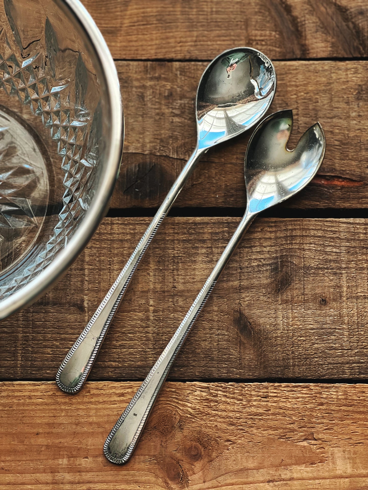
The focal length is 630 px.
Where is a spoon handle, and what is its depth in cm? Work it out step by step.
Position in the image: (162, 366)
Edge pixels: (111, 460), (250, 213)
Size in pixels = √((250 - 111)² + (460 - 213)²) = 283 px
Real size ≈ 17.2 cm
Depth = focal length · real size / size in pixels = 630 · 17.2 / 283 = 38.3 cm
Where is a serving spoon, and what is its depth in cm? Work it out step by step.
Position in the image: (263, 193)
Edge pixels: (111, 460), (314, 125)
Size in pixels = √((314 - 111)² + (460 - 125)²) = 392 px
Real size ≈ 25.5 cm
Depth = focal length · real size / size in pixels = 630 · 25.5 / 392 = 41.0 cm
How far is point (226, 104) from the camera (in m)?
0.420
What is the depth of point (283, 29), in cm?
43.6
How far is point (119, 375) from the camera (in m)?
0.393
